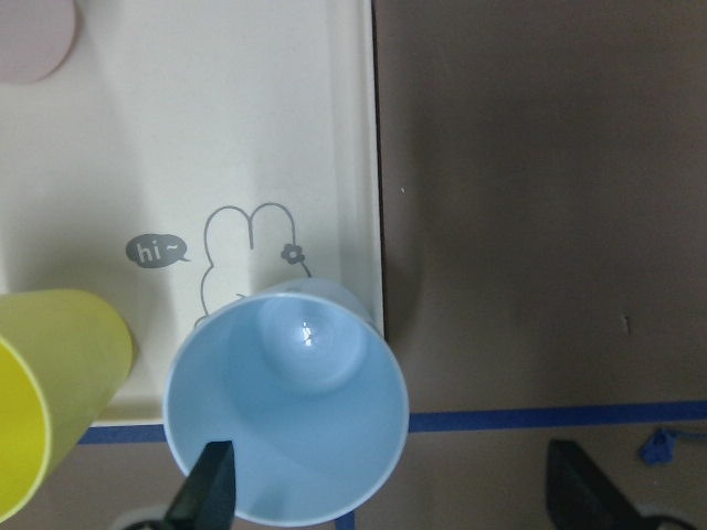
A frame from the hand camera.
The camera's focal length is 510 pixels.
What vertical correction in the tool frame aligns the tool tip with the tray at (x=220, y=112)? 11.8 cm up.
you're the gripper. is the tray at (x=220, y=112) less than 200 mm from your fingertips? Yes.
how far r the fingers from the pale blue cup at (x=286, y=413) Roughly 7.3 cm.
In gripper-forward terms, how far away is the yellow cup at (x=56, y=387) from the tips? Roughly 1.0 cm.
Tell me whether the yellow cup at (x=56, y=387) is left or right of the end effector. Left.
